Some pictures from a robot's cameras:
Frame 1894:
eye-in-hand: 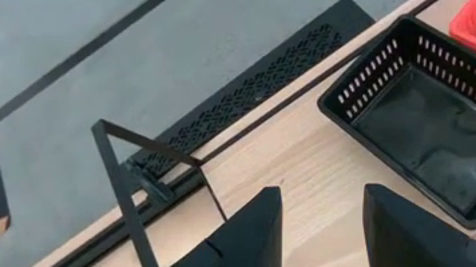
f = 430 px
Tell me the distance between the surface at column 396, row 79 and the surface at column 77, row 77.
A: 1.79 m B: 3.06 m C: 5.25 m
A: 1.79 m
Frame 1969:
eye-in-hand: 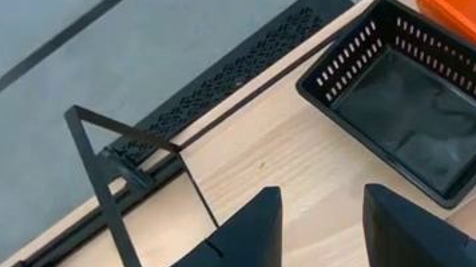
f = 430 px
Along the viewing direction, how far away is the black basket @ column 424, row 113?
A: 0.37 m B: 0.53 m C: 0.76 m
A: 0.37 m
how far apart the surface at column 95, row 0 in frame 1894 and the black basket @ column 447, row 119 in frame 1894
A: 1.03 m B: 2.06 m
B: 2.06 m
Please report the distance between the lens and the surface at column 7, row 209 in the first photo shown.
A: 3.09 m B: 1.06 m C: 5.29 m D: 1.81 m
D: 1.81 m
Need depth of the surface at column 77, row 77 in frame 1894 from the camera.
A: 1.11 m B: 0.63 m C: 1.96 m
C: 1.96 m
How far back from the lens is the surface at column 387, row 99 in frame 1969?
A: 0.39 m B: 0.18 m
A: 0.39 m
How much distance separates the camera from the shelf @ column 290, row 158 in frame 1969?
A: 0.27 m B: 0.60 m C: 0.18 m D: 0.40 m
D: 0.40 m
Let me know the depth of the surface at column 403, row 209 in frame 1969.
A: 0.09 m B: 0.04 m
A: 0.09 m
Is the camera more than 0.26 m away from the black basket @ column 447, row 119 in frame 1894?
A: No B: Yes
B: Yes
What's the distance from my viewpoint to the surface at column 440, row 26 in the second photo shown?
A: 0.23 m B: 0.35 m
B: 0.35 m
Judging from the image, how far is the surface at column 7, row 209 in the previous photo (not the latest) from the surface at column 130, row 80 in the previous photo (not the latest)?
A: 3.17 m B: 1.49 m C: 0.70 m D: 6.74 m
C: 0.70 m
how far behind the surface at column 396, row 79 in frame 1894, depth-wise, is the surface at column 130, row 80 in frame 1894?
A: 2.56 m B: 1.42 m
B: 1.42 m
